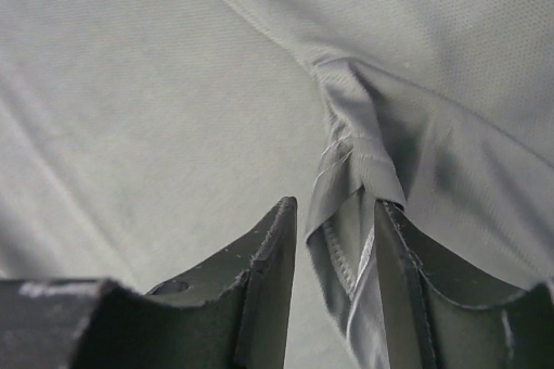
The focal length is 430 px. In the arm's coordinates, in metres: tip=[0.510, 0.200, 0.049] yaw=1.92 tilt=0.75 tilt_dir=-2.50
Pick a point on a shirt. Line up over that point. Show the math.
Shirt: pixel (151, 104)
Where the gripper would land: (350, 191)
Offset right in the picture ≈ -0.103 m
Offset up in the picture ≈ 0.033 m
Picture right, in the arm's axes = (cos(yaw), sin(yaw)) = (cos(1.92), sin(1.92)) = (-0.342, 0.940)
Picture up, in the arm's axes = (-sin(yaw), cos(yaw)) = (-0.940, -0.342)
Move = offset right × picture right + offset up × picture up = -0.103 × (-0.342, 0.940) + 0.033 × (-0.940, -0.342) = (0.004, -0.108) m
Target = tip + move = (0.510, 0.200) + (0.004, -0.108) = (0.514, 0.092) m
Length of the move = √(0.004² + (-0.108)²) = 0.108 m
Lined up before moving (within 0.02 m)? 0.108 ≥ 0.02, so no
